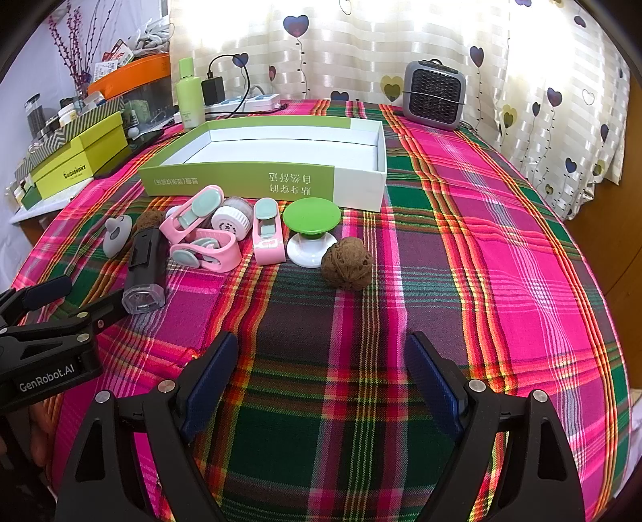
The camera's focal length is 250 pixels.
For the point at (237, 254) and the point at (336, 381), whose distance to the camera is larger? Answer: point at (237, 254)
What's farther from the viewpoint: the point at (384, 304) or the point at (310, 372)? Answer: point at (384, 304)
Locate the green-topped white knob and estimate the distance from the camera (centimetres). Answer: (311, 235), 13.6cm
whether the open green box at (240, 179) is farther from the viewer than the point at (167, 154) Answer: no
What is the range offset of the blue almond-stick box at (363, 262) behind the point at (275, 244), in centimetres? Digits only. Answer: not in frame
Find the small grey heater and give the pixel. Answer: (436, 94)
